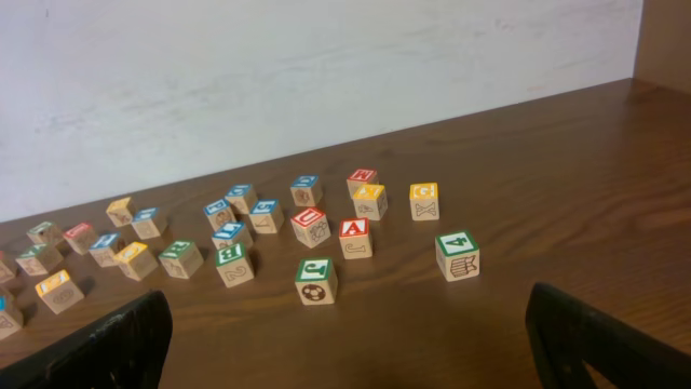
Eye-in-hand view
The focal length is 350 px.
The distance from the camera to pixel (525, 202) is 0.39 metres.
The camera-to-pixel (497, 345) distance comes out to 0.25 metres.
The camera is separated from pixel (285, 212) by 0.47 metres.
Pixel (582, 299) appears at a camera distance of 0.27 metres.
